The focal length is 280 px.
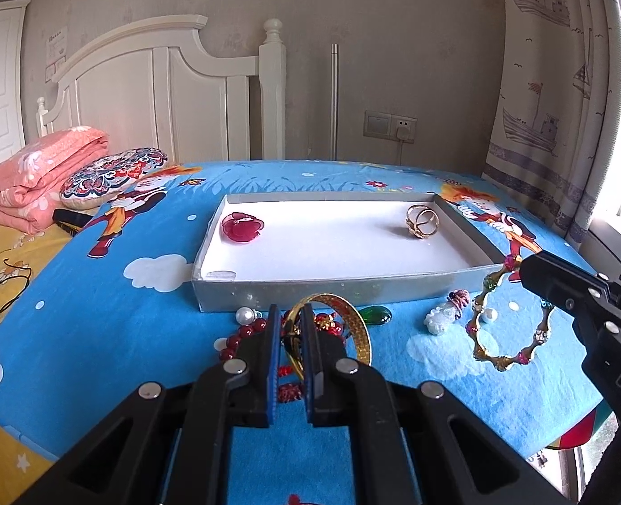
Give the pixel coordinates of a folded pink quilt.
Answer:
(41,179)

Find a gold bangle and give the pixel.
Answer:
[357,325]

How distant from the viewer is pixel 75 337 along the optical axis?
16.1cm

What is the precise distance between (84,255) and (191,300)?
0.185 metres

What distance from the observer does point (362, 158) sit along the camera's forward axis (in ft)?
2.926

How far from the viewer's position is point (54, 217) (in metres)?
0.620

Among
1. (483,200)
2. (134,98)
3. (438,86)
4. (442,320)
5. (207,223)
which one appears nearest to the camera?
(442,320)

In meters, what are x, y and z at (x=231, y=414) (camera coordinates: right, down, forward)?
(-0.021, 0.045, 0.064)

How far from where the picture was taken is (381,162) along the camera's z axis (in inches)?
34.94

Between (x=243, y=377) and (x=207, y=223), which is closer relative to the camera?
(x=243, y=377)

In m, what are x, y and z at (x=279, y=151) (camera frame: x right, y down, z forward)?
(-0.100, -0.330, 0.863)

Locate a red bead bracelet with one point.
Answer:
[232, 341]

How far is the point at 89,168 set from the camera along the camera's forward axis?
628mm

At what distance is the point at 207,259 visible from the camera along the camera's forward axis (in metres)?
0.232

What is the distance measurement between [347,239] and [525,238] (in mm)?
302

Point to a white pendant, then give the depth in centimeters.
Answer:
(445, 316), 19.7 centimeters

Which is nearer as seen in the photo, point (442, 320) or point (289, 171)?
point (442, 320)

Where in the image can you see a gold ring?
(422, 220)

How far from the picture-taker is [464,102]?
2.366ft

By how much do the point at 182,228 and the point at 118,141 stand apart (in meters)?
1.015

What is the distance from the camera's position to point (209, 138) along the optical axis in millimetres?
885

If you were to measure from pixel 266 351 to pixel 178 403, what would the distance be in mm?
36

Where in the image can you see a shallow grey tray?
[338, 289]
